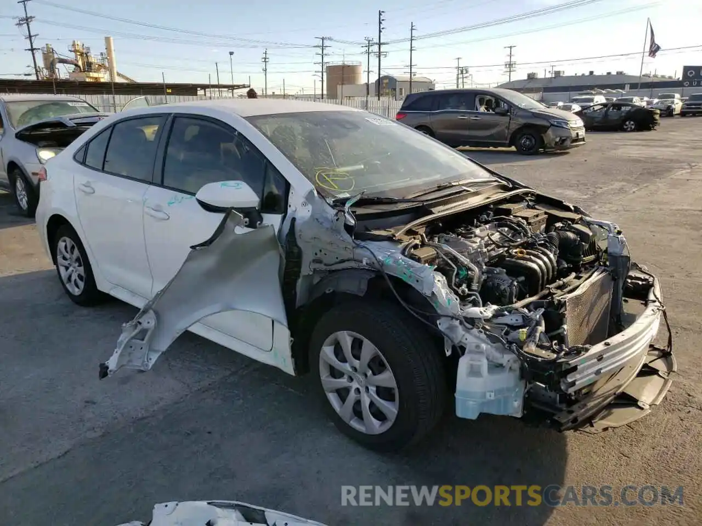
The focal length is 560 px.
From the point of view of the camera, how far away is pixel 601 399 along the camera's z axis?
2.66 meters

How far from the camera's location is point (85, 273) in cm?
479

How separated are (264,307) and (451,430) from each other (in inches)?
50.1

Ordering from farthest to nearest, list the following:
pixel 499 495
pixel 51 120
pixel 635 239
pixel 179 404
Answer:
pixel 51 120 > pixel 635 239 > pixel 179 404 > pixel 499 495

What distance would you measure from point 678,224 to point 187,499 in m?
7.56

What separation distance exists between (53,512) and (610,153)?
1707 centimetres

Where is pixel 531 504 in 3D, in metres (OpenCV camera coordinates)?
(0.86, 1.15, 2.65)

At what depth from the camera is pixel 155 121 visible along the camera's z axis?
162 inches

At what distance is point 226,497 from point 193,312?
0.99 metres

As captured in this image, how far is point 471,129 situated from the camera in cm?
1648

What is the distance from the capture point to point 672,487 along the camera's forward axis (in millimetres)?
2719

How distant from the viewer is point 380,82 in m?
70.5

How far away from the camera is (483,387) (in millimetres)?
2447

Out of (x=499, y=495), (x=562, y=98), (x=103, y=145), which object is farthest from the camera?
(x=562, y=98)

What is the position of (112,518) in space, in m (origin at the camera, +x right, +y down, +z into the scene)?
(-1.10, 1.17, 2.56)

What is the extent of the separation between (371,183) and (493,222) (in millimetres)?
836

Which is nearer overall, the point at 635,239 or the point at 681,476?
the point at 681,476

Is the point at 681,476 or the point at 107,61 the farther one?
the point at 107,61

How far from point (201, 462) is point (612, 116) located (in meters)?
26.9

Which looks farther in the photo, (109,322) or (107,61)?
(107,61)

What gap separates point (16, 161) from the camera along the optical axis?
9023mm

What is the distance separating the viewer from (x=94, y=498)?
2.69 metres

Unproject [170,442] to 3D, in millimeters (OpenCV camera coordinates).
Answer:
(-1009, 1003, 3113)
